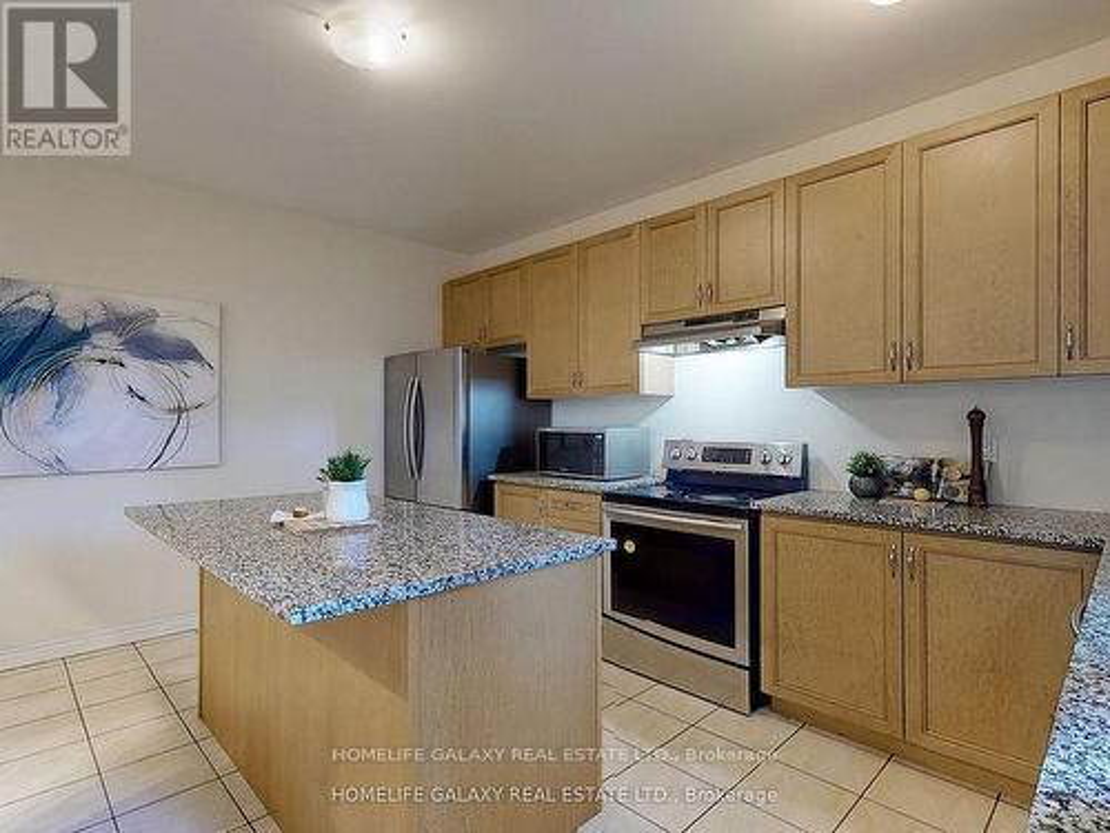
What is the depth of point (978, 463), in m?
2.318
